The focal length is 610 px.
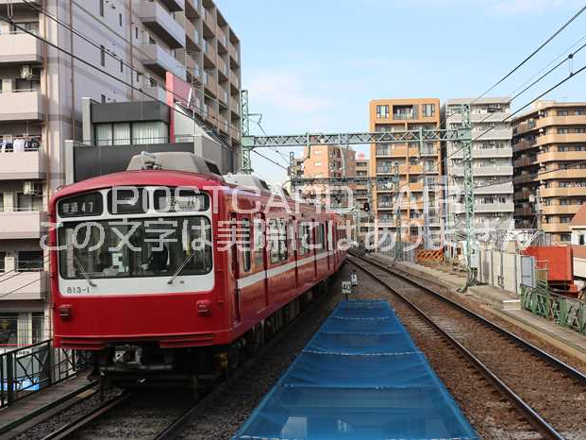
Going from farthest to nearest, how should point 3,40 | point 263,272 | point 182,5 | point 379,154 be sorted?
1. point 379,154
2. point 182,5
3. point 3,40
4. point 263,272

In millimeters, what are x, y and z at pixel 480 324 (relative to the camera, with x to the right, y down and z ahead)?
(4354, 2418, 14139)

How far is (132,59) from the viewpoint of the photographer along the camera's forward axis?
28098 mm

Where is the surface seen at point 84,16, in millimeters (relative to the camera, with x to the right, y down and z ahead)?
(-8102, -7900, 23529)

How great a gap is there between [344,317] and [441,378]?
3.84 metres

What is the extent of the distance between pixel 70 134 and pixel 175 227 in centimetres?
1879

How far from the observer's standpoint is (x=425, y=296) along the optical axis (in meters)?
20.9

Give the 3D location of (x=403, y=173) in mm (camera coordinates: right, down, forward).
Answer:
(11345, -4801, 62587)

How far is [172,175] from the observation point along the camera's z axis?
23.0 ft

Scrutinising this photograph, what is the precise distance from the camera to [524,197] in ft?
194

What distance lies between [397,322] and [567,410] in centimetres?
458

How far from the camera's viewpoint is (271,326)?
431 inches

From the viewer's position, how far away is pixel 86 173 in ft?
77.1

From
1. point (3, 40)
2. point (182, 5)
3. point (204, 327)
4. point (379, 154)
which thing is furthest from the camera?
point (379, 154)

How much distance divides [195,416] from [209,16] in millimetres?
36590

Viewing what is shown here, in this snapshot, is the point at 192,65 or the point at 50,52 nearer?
the point at 50,52

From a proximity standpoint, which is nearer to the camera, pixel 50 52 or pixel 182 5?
pixel 50 52

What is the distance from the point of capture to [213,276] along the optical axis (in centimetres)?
675

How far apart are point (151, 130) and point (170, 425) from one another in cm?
2053

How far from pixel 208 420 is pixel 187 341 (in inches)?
35.7

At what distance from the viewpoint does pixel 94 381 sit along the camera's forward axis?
7.97m

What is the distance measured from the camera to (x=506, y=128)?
57958 mm

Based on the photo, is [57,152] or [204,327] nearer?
[204,327]
